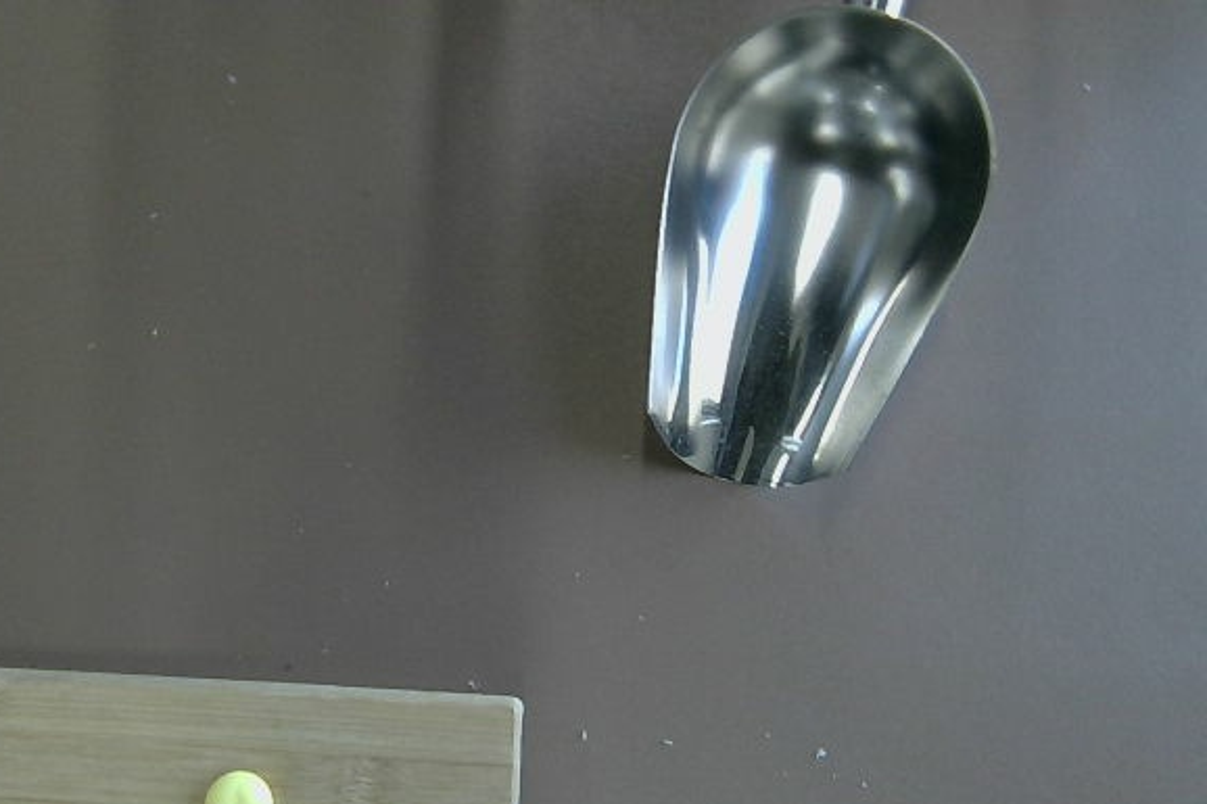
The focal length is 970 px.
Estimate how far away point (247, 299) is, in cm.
35.0
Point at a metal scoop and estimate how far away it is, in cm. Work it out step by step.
Position in the image: (834, 145)
Edge pixels: (665, 204), (949, 275)
Size in the image = √((949 − 665)² + (275 − 204)²) = 293 px
Actual size ≈ 9.4 cm
Distance from the camera = focal length × actual size / size in the image = 970 × 9.4 / 293 = 31.1 cm
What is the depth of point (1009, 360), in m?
0.333
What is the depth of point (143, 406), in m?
0.351
